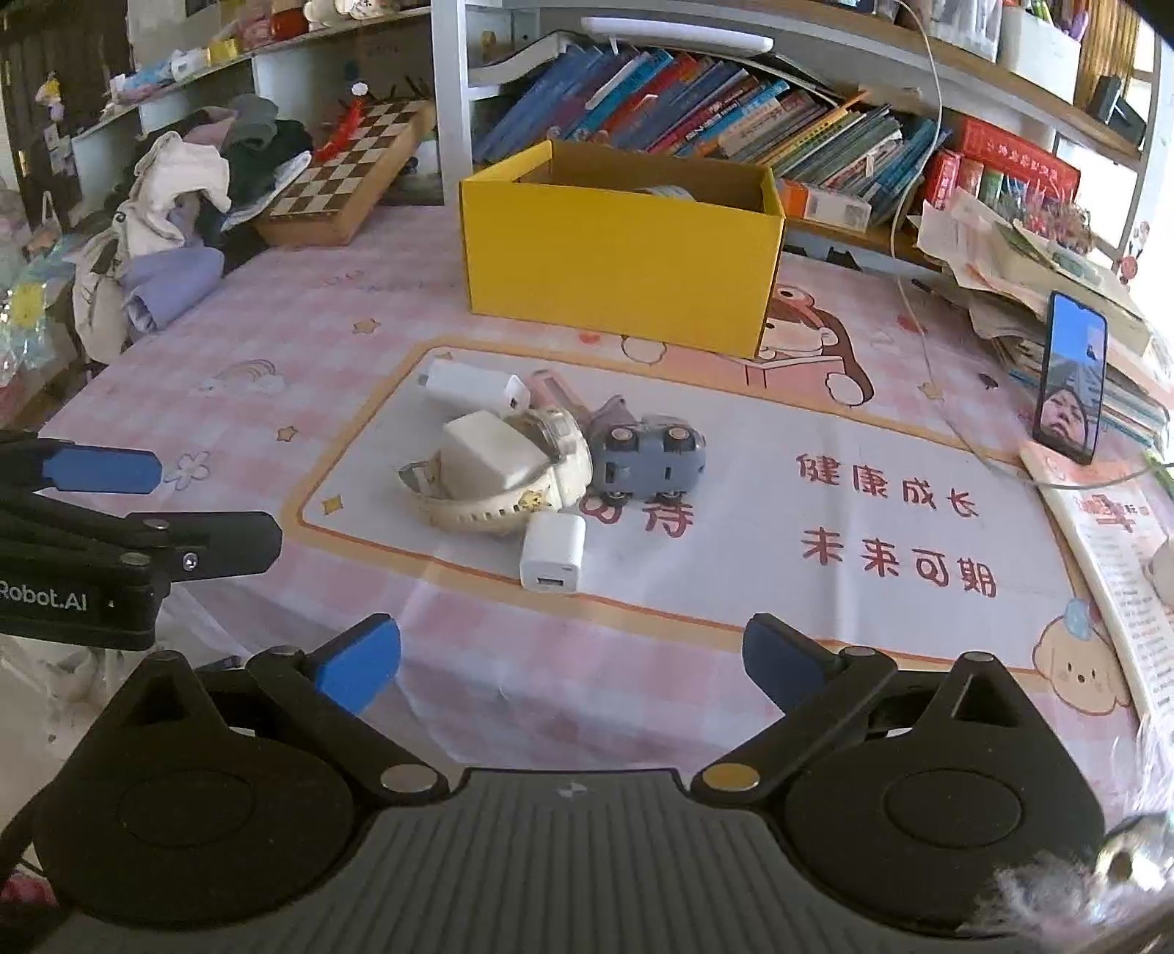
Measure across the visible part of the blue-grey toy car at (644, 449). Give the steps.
True size ≈ 5.8 cm
Edges: (591, 452), (704, 446)
Size in pixels = √((704 - 591)² + (452 - 446)²) = 113 px
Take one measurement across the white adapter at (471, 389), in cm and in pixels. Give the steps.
True size ≈ 6.8 cm
Edges: (419, 379), (530, 402)
Size in pixels = √((530 - 419)² + (402 - 379)²) = 113 px
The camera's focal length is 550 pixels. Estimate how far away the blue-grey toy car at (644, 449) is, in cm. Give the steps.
Depth = focal length · true size / size in pixels = 550 · 5.8 / 113 = 28.2 cm
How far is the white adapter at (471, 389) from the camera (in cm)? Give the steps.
Depth = focal length · true size / size in pixels = 550 · 6.8 / 113 = 33.1 cm
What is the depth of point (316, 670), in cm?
8.7
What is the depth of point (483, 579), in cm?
25.9
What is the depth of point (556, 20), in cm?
66.1
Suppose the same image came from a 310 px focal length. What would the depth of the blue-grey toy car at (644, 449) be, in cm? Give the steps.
Depth = focal length · true size / size in pixels = 310 · 5.8 / 113 = 15.9 cm
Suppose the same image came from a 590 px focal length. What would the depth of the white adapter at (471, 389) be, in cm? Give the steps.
Depth = focal length · true size / size in pixels = 590 · 6.8 / 113 = 35.5 cm
